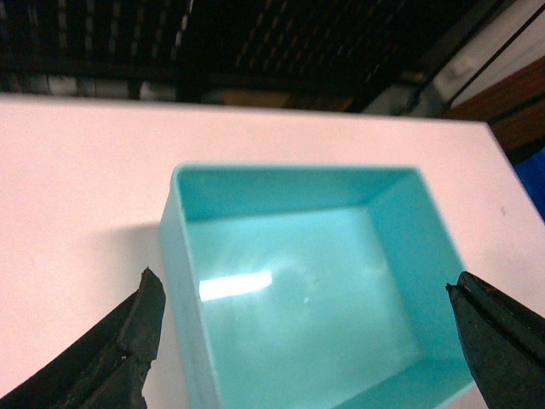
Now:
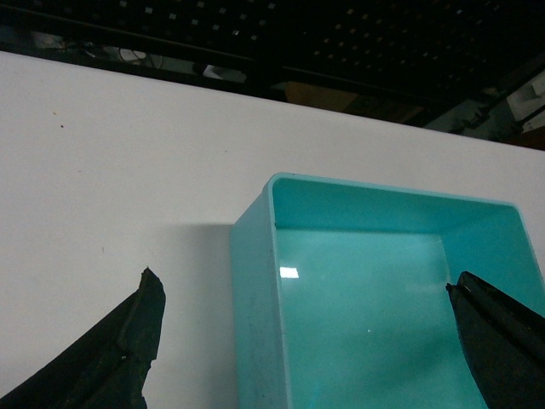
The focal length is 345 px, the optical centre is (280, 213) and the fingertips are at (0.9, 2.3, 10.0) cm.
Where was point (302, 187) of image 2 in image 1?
[210, 177]
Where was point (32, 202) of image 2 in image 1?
out of view
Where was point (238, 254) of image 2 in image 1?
[166, 248]
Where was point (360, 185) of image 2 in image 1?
[267, 168]
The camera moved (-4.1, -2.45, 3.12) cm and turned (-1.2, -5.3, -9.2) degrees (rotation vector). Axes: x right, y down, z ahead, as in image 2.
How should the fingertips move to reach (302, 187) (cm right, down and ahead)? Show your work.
In image 1: (210, 177)
Lens distortion: small
Corrected for the turn = (210, 177) rotated by (1.2, 5.3, 9.2) degrees = (250, 162)
Disparity in x = 250 − 302 = -52 px
Pixels from centre = 250 − 280 = -30 px
Depth = (focal length × move right − pixels from centre × move ahead) ÷ disparity = (345 × (-4.1) − (-30) × 3.12) ÷ (-52) = (-1414.5 − (-93.6)) ÷ (-52) = -1320.9 ÷ (-52) = 25.4 cm
Right of the camera = (x − centre x) × depth ÷ focal length = (302 − 280) × 25.4 ÷ 345 = 1.6 cm
Down from the camera = (y − centre y) × depth ÷ focal length = (187 − 213) × 25.4 ÷ 345 = -1.9 cm
Offset = (right, down, depth) − fingertips = (1.6, -1.9, 25.4) − (0.9, 2.3, 10.0) = (0.7, -4.2, 15.4) cm
Between the fingers? no
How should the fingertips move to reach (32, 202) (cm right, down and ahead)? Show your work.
In image 1: out of view, so can't triangulate
Estimated depth ≈ 25.1 cm
Right of the camera ≈ -18.2 cm
Down from the camera ≈ -0.8 cm
Offset = (right, down, depth) − fingertips = (-18.2, -0.8, 25.1) − (0.9, 2.3, 10.0) = (-19.1, -3.1, 15.1) cm
Between the fingers? no
